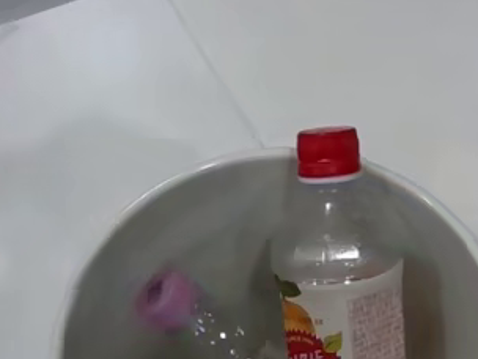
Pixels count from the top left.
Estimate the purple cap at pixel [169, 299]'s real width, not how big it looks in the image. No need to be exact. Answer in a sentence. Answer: From the image, the width of the purple cap at pixel [169, 299] is estimated at 3 centimeters.
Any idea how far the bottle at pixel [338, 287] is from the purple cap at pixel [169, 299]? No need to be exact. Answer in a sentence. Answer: From the bottle at pixel [338, 287] to the purple cap at pixel [169, 299] it is 9 centimeters.
